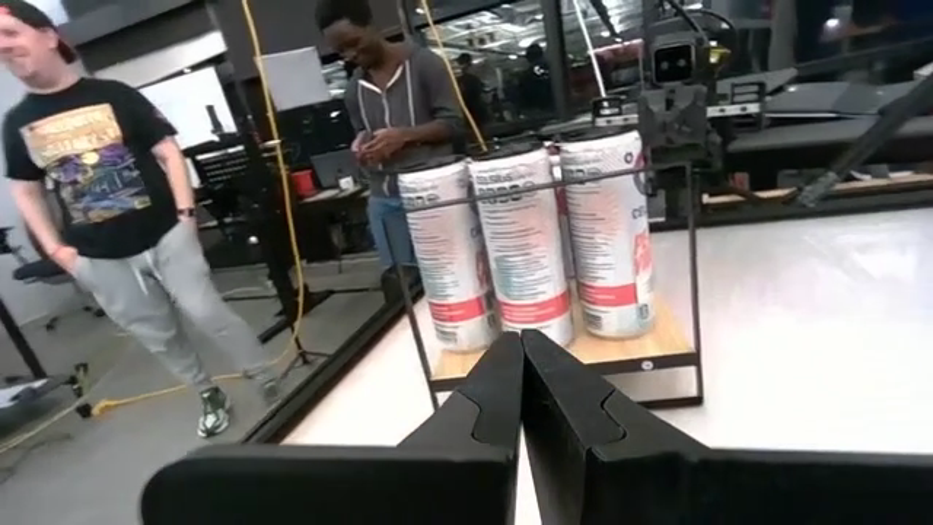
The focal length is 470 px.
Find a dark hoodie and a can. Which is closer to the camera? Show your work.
Dark hoodie: at (416, 102), depth ≈ 186.7 cm
Can: at (445, 228), depth ≈ 35.2 cm
Depths: 35.2 < 186.7
Closer: can
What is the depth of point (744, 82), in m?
0.51
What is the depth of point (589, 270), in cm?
35.1
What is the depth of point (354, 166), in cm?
267.8
